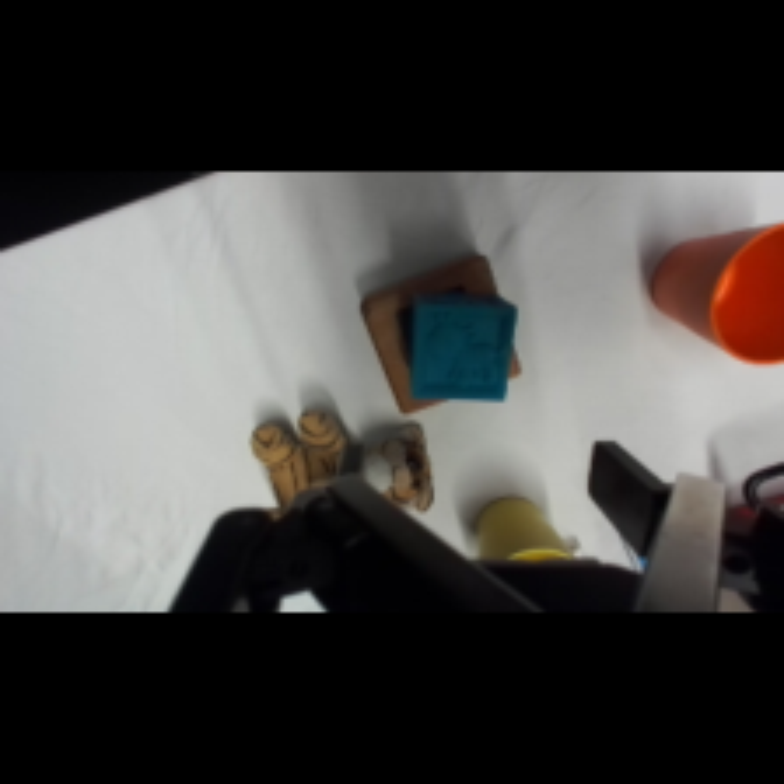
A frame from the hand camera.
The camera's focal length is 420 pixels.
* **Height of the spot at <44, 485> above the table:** 0cm
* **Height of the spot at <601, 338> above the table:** 0cm
